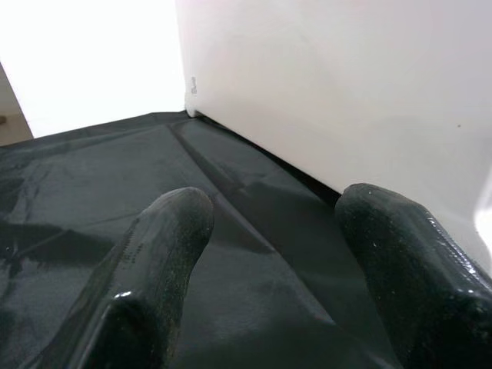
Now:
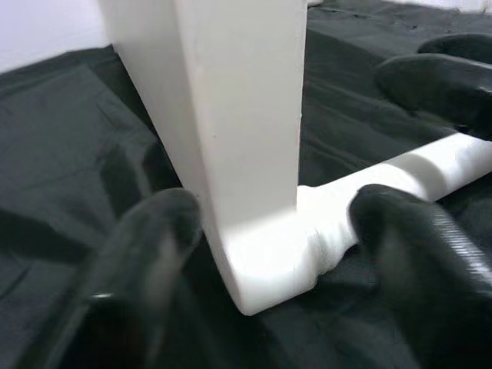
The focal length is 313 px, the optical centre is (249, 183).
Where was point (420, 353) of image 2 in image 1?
on the gripper
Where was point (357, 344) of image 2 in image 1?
out of view
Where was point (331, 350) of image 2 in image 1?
out of view
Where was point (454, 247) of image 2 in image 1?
on the gripper
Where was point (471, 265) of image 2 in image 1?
on the gripper
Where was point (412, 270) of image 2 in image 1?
on the gripper
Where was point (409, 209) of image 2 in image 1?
on the gripper
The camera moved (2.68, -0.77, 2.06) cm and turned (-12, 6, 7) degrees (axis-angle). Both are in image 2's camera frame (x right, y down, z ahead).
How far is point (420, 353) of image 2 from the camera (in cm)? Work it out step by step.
In image 1: it moves with the camera, so can't triangulate
Depth ≈ 6.8 cm
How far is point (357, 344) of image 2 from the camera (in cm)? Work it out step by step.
In image 1: out of view, so can't triangulate
Depth ≈ 13.4 cm
